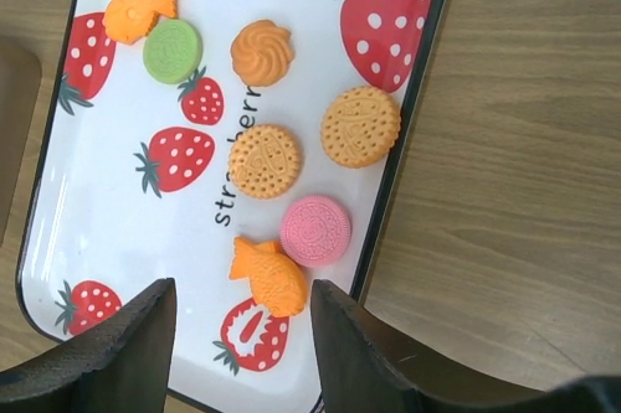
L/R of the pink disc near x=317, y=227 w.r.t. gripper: Right.
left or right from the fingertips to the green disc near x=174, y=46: Left.
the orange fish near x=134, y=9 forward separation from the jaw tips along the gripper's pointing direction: 10.4 inches.
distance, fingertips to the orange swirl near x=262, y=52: 8.3 inches.
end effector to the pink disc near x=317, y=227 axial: 4.5 inches.
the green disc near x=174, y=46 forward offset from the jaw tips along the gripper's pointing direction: 9.5 inches.
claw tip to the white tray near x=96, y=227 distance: 9.9 inches.
